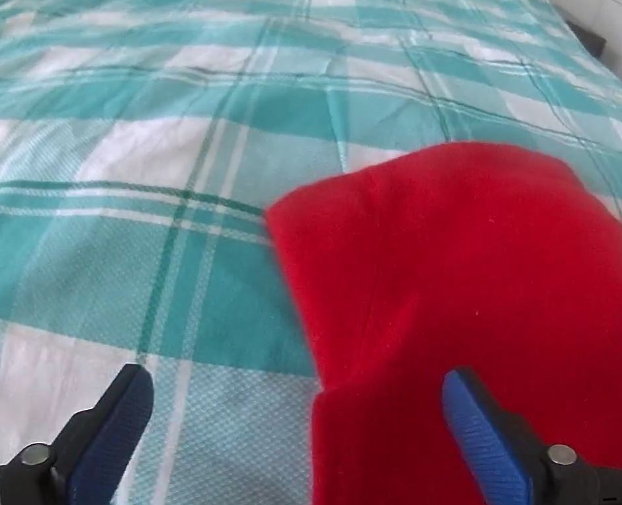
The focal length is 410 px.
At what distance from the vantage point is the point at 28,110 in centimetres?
27.3

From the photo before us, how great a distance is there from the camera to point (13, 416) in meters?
0.14

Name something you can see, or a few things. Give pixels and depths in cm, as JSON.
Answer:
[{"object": "bed", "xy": [103, 117], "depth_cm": 27.0}, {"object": "red garment", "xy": [460, 322], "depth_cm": 17.3}]

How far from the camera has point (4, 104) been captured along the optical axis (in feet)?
0.92

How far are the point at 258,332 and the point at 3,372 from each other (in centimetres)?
13.3

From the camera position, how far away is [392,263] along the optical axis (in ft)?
0.65

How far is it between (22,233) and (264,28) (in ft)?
1.19

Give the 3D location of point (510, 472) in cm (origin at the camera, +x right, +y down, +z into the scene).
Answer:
(4.0, 4.4, 6.6)

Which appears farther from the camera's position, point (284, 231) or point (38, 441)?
point (284, 231)

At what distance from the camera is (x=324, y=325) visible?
17.6 centimetres

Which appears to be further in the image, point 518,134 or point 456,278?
point 518,134

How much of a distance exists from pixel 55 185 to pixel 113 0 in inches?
19.29

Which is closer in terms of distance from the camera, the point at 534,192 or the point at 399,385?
the point at 399,385

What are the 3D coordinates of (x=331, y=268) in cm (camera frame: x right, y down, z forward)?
(1.0, 0.8, 19.5)

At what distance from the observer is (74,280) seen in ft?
0.61

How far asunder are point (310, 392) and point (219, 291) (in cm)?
6.6

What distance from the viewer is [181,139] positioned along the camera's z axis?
25.7cm

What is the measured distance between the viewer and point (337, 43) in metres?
0.43
